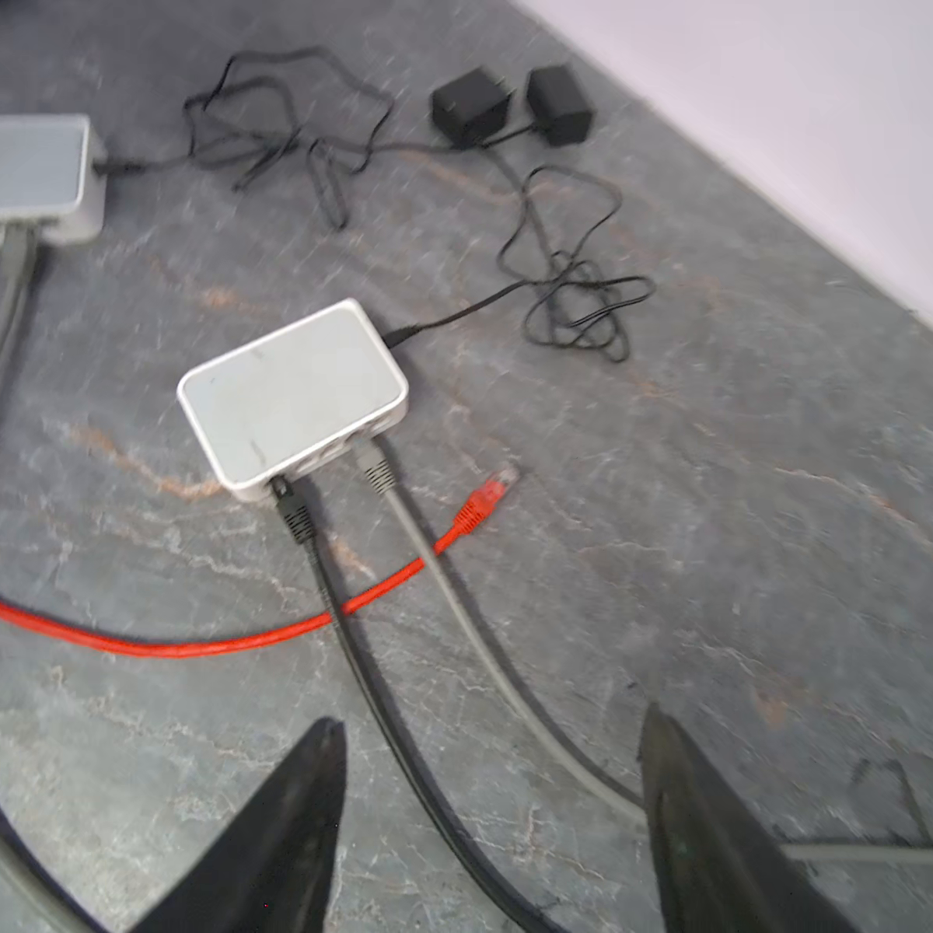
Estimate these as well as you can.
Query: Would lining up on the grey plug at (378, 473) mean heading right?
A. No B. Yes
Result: A
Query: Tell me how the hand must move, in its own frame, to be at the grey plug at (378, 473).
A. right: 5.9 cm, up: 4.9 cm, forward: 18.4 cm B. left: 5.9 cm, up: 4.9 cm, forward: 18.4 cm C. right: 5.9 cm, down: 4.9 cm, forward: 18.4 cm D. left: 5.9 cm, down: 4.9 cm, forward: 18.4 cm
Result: D
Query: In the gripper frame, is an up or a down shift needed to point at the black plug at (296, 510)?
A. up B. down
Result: B
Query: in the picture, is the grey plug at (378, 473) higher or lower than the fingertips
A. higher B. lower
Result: A
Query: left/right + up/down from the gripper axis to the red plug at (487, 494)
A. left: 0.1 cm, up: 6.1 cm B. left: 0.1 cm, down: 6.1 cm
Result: B
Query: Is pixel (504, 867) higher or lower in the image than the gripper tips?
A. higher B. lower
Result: B
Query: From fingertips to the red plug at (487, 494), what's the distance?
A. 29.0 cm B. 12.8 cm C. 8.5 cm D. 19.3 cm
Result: D
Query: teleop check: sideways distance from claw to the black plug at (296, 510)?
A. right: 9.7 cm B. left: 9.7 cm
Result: B
